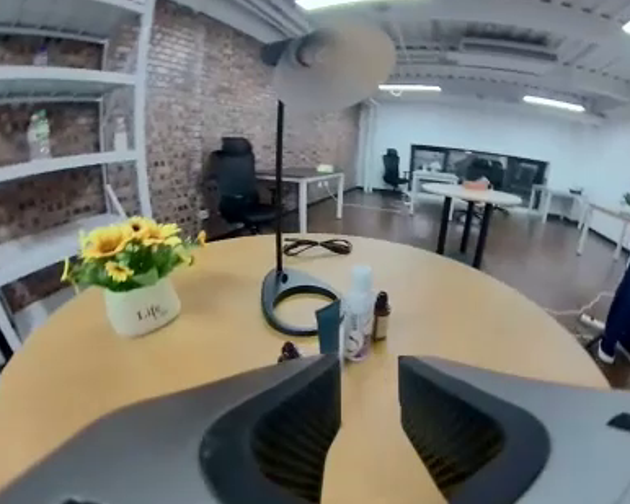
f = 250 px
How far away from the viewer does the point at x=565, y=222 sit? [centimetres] 377.4 cm.
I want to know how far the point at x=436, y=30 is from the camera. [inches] 93.9 in.
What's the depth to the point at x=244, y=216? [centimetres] 217.8 cm.
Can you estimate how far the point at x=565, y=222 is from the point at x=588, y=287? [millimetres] 3693 mm.
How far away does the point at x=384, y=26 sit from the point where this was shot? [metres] 2.624 m.
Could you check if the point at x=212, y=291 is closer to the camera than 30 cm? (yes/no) No.
